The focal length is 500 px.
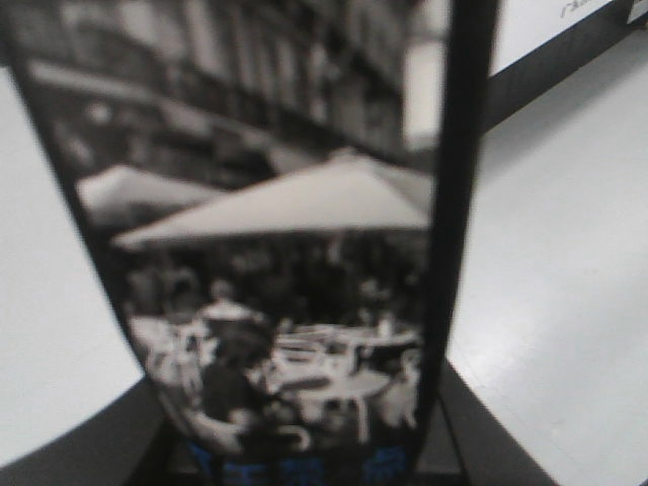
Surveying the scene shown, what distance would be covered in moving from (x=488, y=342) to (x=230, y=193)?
1204 mm

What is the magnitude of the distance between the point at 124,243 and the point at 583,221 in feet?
5.01

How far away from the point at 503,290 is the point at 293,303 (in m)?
1.31

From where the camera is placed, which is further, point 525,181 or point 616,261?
point 525,181

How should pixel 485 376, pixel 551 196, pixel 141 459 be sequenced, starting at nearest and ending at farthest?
pixel 141 459 < pixel 485 376 < pixel 551 196

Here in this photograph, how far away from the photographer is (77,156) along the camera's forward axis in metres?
0.05

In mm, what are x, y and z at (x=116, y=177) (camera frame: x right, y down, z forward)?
(-18, -5, 47)

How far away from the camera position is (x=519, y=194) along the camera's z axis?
57.95 inches

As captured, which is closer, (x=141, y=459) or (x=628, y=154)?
(x=141, y=459)

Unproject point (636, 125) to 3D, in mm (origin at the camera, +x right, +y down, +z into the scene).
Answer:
(1020, -315, 1557)

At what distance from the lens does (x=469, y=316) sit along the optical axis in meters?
1.15

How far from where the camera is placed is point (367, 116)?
47 millimetres

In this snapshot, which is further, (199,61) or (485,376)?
(485,376)

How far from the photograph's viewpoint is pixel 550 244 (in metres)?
1.33

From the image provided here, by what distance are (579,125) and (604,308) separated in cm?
72.4

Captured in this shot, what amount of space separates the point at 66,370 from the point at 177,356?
4.611 ft

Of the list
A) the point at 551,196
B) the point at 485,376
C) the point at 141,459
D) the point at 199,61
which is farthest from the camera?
the point at 551,196

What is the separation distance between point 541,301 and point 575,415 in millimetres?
277

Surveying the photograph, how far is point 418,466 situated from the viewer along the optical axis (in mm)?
68

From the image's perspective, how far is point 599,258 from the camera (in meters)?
1.28

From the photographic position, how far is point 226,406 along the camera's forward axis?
0.06m

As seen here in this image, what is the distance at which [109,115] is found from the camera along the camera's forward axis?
0.04 m

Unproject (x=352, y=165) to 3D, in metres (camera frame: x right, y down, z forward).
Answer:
(0.004, -0.006, 0.048)
